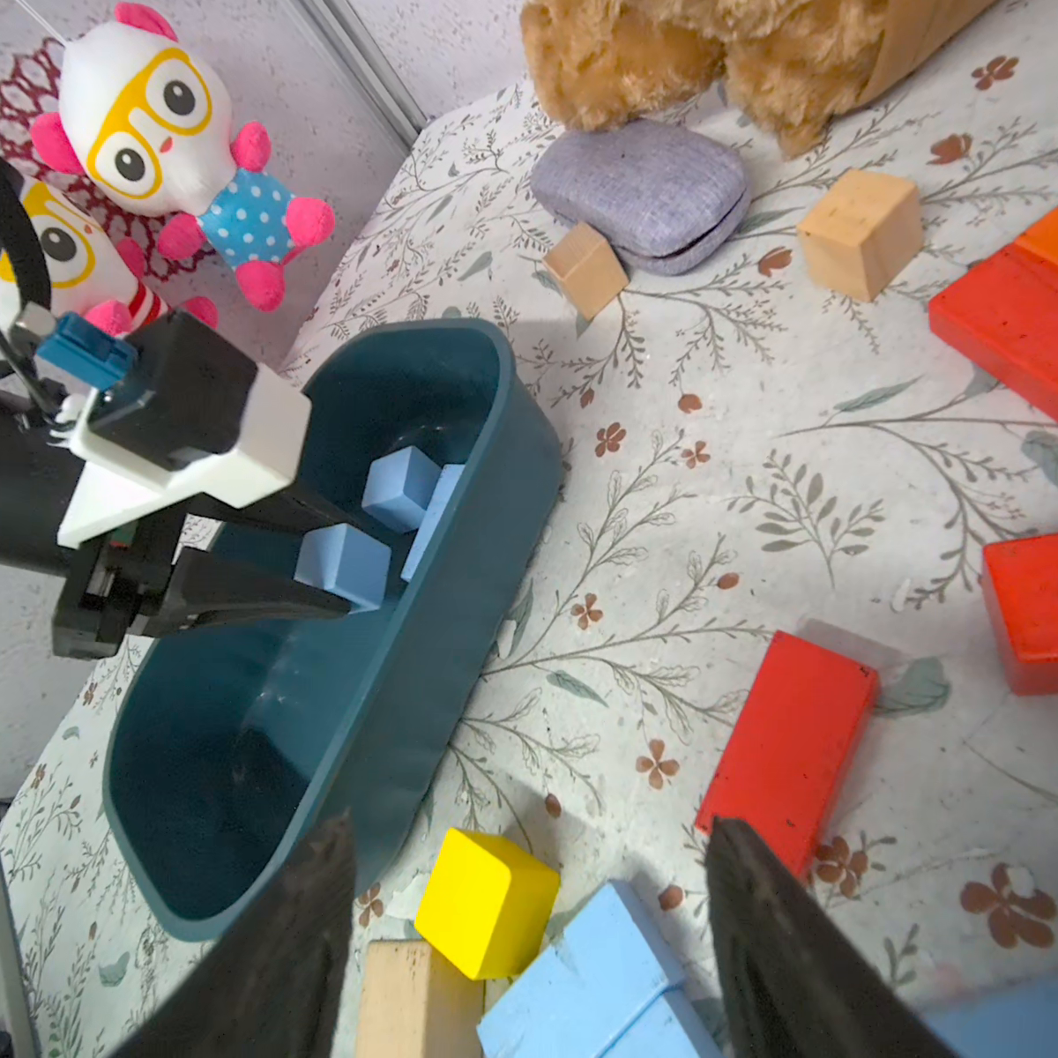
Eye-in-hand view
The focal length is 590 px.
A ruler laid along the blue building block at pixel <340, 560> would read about 4.2 centimeters.
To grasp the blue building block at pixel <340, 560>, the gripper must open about 2.8 centimeters.
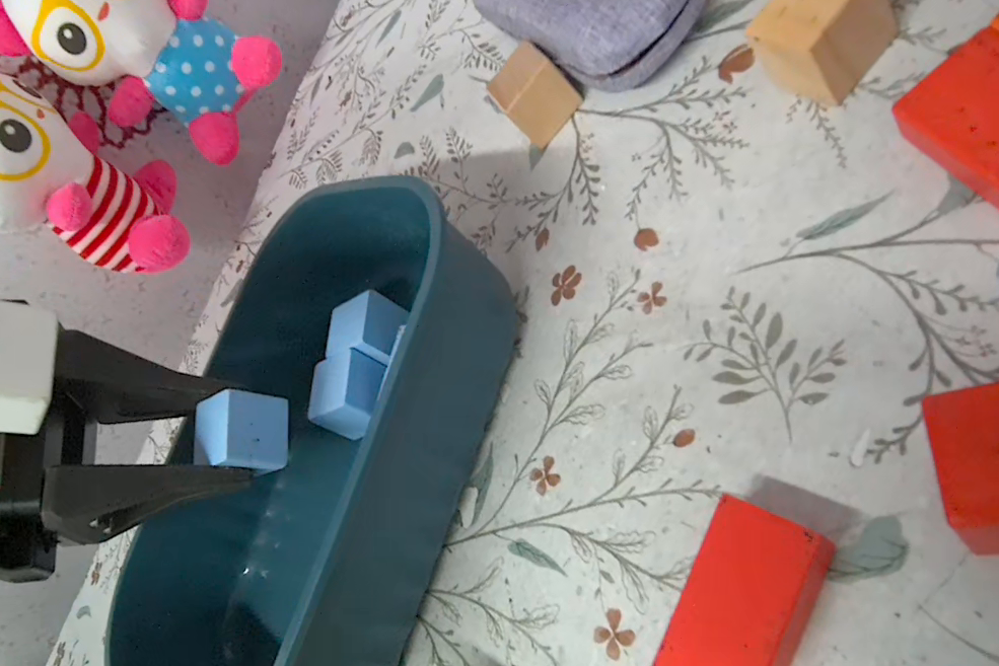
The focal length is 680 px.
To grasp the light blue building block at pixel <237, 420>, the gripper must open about 3.7 centimeters.
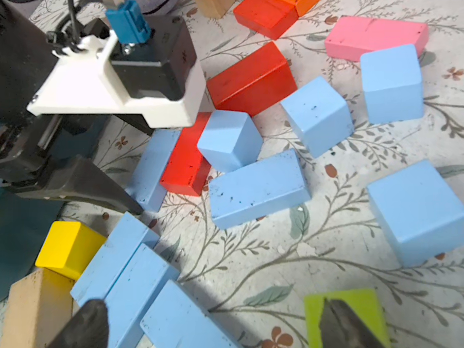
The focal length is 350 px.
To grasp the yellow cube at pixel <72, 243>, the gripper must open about 3.5 centimeters.
